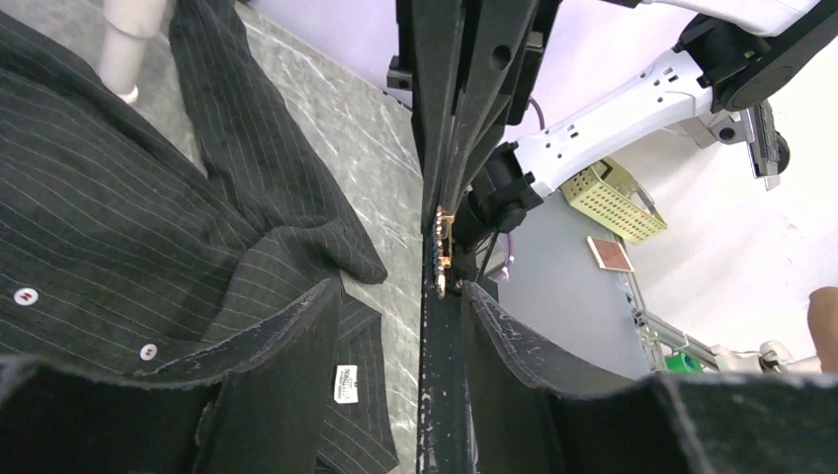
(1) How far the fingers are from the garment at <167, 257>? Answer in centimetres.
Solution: 24.0 centimeters
